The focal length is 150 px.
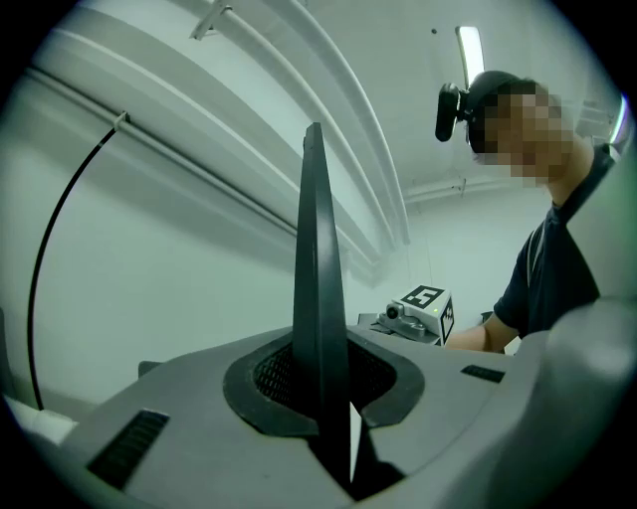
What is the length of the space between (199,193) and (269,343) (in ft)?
2.88

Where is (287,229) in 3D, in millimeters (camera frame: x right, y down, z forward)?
(-221, -175, 1076)

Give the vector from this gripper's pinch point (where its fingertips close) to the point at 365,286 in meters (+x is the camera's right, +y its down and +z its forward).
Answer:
(0.535, 0.328, 1.518)

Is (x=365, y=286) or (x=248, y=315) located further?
(x=365, y=286)

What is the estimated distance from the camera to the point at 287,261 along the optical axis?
3.397 feet

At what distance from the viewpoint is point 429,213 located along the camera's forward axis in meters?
1.69

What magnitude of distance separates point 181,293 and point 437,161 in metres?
2.78

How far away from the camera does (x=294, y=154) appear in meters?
0.68

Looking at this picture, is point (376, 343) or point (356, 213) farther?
point (356, 213)

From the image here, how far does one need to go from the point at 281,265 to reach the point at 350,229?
65.0 cm

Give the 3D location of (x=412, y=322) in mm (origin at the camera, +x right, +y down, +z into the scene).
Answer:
(124, 91, 167)

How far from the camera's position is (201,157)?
1.750 feet

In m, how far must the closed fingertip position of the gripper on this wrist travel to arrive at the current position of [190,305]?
0.72

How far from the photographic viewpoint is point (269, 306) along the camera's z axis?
33.37 inches

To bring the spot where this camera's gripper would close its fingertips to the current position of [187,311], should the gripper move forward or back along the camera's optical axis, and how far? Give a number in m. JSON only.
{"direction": "forward", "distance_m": 0.394}

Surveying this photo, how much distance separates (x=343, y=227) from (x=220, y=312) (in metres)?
1.04

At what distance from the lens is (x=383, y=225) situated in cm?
142.4

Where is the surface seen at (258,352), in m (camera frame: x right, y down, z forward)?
(-0.030, 0.051, 0.066)

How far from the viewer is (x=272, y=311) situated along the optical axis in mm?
854

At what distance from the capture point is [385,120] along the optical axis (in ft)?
3.94

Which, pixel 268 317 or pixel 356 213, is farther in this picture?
pixel 356 213

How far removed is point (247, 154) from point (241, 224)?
0.38m

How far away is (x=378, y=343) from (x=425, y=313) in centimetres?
12.9

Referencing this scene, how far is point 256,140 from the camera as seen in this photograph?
586 millimetres

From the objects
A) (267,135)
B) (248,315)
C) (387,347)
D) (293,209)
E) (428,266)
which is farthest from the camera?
(428,266)

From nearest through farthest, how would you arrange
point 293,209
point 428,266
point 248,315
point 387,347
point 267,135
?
point 387,347 → point 267,135 → point 248,315 → point 293,209 → point 428,266

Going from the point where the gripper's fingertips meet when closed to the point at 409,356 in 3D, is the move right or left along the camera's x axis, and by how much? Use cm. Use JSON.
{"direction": "right", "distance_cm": 3.7}
